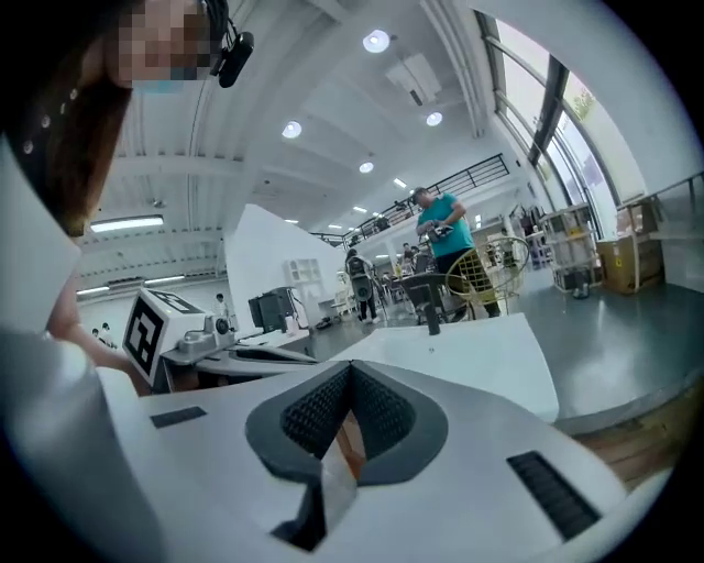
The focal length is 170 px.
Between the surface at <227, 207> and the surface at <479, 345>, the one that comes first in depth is the surface at <479, 345>.
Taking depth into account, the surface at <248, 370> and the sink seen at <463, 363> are 41.1cm apart.
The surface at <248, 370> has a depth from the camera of 10.9cm.
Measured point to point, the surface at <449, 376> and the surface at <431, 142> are 723.6cm apart.
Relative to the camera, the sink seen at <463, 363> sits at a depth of 31.3cm.
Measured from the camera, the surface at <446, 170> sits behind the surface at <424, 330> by 424.6cm.
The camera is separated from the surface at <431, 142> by 459.0cm.
